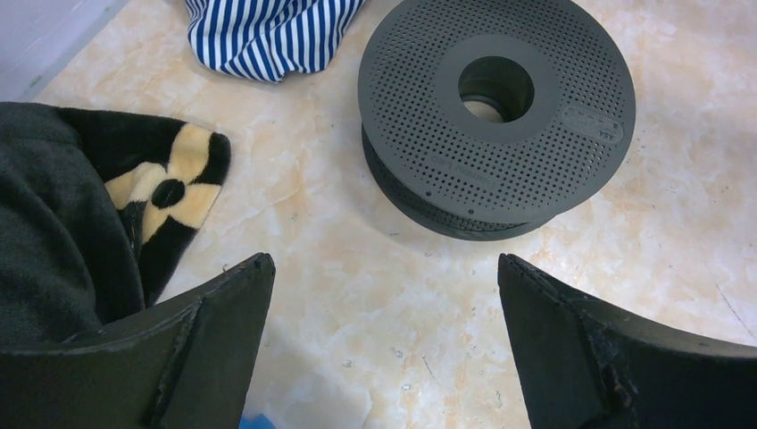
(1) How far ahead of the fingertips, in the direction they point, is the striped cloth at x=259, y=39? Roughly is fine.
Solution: 24 centimeters
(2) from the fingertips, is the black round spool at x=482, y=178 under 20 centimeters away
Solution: yes
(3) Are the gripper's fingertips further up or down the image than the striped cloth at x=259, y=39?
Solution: down
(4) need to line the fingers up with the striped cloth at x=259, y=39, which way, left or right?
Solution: left
